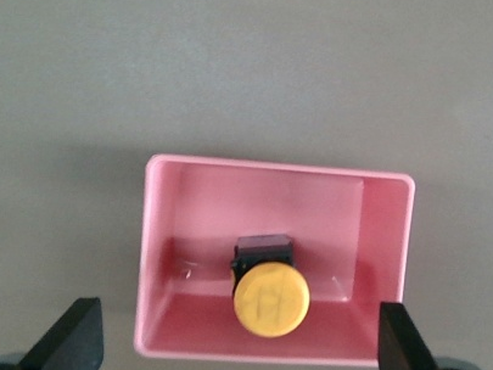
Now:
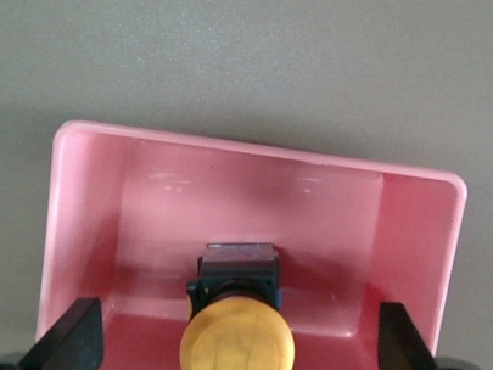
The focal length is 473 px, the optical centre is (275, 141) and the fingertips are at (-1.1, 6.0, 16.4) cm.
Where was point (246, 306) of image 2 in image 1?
[276, 267]
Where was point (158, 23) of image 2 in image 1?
[195, 80]
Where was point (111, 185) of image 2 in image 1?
[171, 198]
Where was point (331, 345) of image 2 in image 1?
[333, 306]
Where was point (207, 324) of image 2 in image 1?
[251, 280]
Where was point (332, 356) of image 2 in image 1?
[334, 312]
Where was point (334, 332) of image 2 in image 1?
[334, 298]
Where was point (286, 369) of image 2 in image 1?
[304, 306]
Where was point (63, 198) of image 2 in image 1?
[153, 207]
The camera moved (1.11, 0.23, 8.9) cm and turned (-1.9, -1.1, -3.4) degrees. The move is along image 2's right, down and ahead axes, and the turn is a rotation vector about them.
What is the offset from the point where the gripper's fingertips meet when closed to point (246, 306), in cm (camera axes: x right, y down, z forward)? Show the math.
Same point in image 1: (276, 267)
Lens distortion: small
Corrected for the turn = (276, 267) rotated by (1.9, 1.1, 3.4) degrees = (278, 250)
Disparity in y = 250 - 306 = -56 px
Pixels from centre = 250 - 141 = 109 px
Depth = (focal length × move down - pixels from centre × move ahead) / disparity = (473 × 0.23 - 109 × 8.9) / (-56) = (108.79 - 970.1) / (-56) = -861.31 / (-56) = 15.4 cm
Right of the camera = (x - centre x) × depth / focal length = (246 - 275) × 15.4 / 473 = -0.9 cm
Down from the camera = (y - centre y) × depth / focal length = (306 - 141) × 15.4 / 473 = 5.4 cm
Offset = (right, down, depth) - fingertips = (-0.9, 5.4, 15.4) - (-1.1, 6.0, 16.4) = (0.2, -0.6, -1.0) cm
Between the fingers? yes
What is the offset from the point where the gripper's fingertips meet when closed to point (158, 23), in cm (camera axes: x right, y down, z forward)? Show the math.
Same point in image 1: (195, 80)
Lens distortion: small
Corrected for the turn = (195, 80) rotated by (1.9, 1.1, 3.4) degrees = (208, 60)
Disparity in x = 208 - 158 = 50 px
Pixels from centre = 208 - 275 = -67 px
Depth = (focal length × move right - pixels from centre × move ahead) / disparity = (473 × 1.11 - (-67) × 8.9) / 50 = (525.03 - (-596.3)) / 50 = 1121.33 / 50 = 22.4 cm
Right of the camera = (x - centre x) × depth / focal length = (158 - 275) × 22.4 / 473 = -5.5 cm
Down from the camera = (y - centre y) × depth / focal length = (23 - 141) × 22.4 / 473 = -5.6 cm
Offset = (right, down, depth) - fingertips = (-5.5, -5.6, 22.4) - (-1.1, 6.0, 16.4) = (-4.4, -11.6, 6.0) cm
Between the fingers? no
